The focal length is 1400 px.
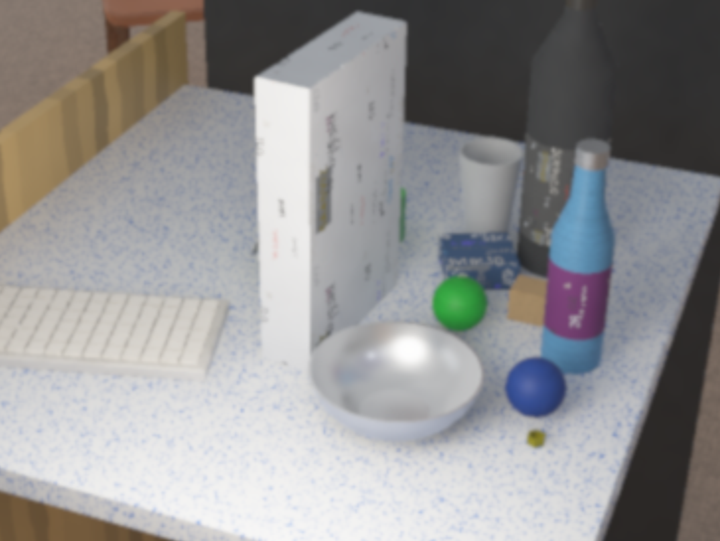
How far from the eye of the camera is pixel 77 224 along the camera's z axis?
1.60 m

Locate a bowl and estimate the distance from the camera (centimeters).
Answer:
[395, 378], 133.8 centimeters

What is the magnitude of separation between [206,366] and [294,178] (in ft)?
0.70

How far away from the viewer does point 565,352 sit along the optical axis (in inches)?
53.15

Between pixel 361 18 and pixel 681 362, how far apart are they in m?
0.87

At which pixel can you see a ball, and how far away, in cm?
(460, 303), 138.7 cm

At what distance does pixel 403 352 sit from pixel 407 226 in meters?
0.30

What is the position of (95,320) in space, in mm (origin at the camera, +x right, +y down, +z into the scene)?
(-264, 50, 1399)

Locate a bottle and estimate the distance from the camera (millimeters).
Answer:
(563, 119), 1418 millimeters

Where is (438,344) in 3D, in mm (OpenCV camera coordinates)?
(75, 70, 1334)

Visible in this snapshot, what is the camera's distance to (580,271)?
1.30 metres

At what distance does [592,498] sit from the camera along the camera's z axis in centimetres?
120.3

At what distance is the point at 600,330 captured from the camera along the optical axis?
1346 millimetres

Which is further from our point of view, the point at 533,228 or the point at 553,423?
the point at 533,228

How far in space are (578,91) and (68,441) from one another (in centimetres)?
60.2

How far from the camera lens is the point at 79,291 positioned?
1453mm

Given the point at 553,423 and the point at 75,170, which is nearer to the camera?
the point at 553,423

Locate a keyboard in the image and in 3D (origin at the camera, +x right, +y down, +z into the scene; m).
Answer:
(70, 330), at (-0.287, 0.059, 1.384)

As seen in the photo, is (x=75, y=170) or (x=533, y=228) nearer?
(x=533, y=228)

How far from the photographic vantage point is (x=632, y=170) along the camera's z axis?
5.708ft

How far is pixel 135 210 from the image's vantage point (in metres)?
1.63
